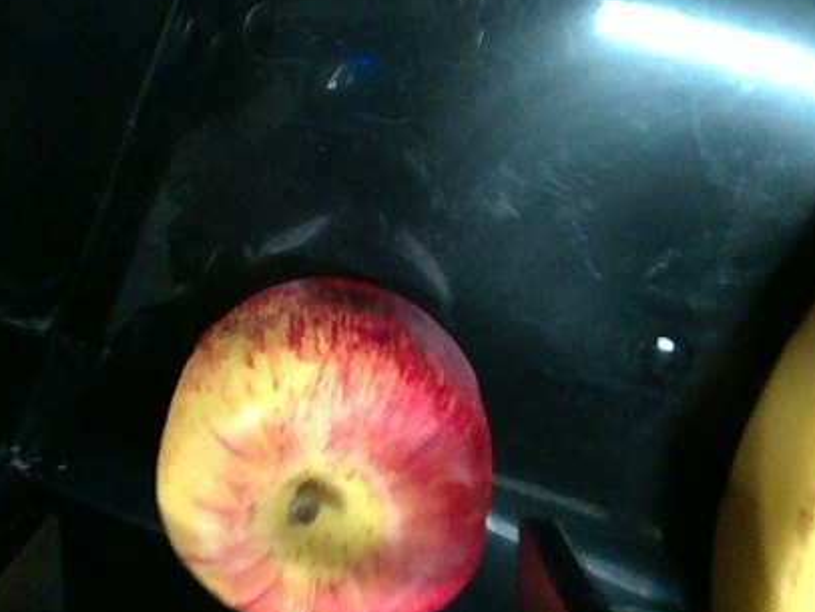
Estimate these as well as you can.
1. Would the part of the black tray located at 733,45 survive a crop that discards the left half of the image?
yes
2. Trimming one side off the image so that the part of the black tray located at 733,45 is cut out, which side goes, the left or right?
right
